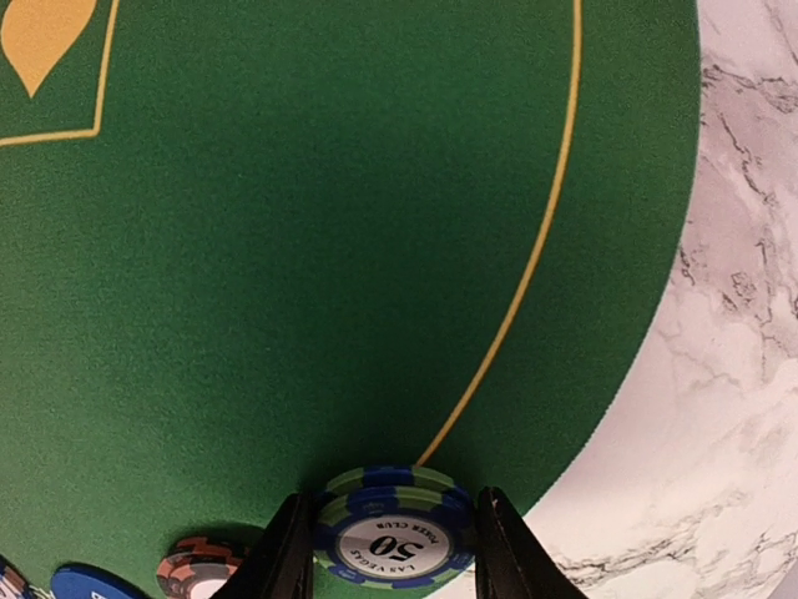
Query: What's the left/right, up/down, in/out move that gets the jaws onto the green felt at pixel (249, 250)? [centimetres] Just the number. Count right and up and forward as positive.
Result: -2.8, 6.1, 1.3
